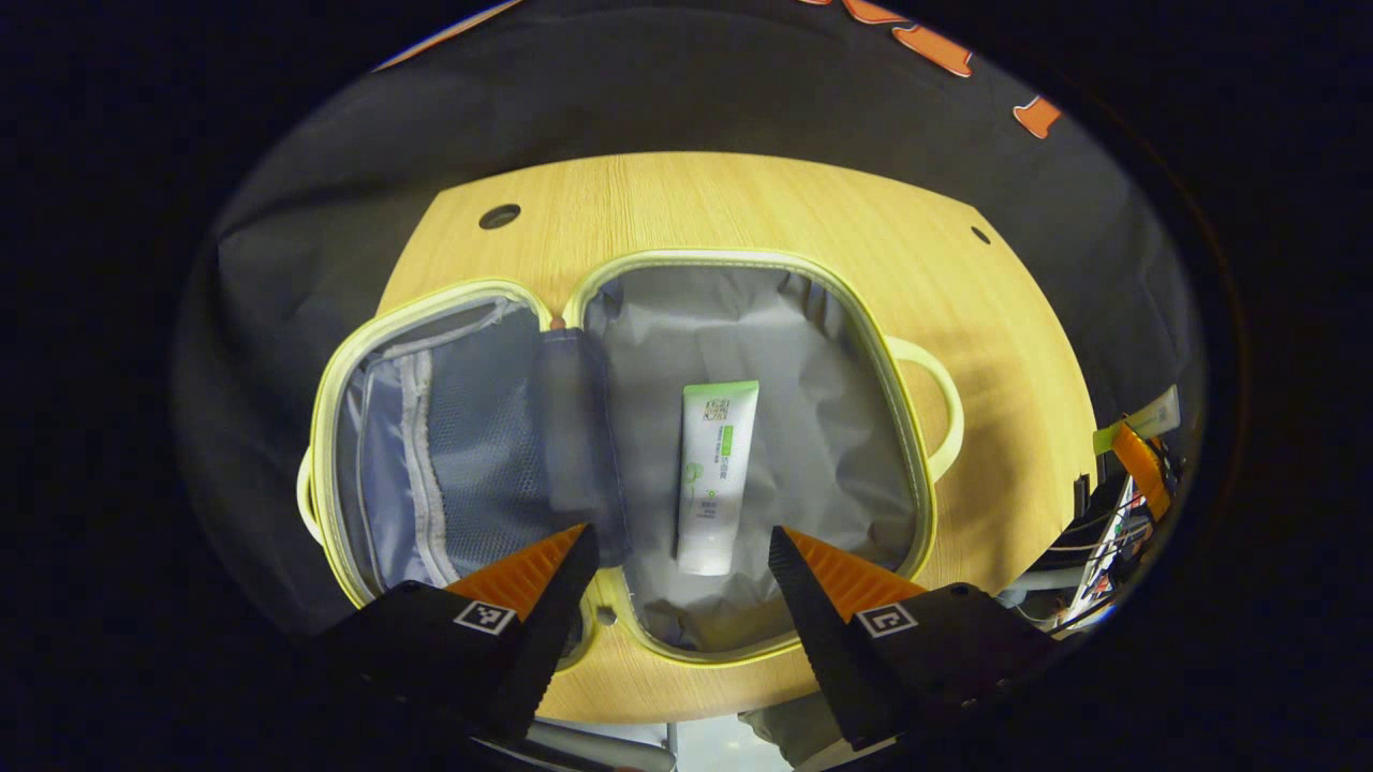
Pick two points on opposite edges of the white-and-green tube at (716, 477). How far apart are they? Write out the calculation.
Real size ≈ 4.3 cm
Endpoints: (681, 476), (745, 479)
Size in the image = √((745 − 681)² + (479 − 476)²) = 64 px
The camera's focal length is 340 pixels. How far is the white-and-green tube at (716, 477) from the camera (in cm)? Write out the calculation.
Depth = focal length × real size / size in the image = 340 × 4.3 / 64 = 22.8 cm
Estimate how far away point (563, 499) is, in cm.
17.5
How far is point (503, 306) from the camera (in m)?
0.242
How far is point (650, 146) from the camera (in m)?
0.408
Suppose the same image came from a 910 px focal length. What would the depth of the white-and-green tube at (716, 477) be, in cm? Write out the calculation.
Depth = focal length × real size / size in the image = 910 × 4.3 / 64 = 61.1 cm
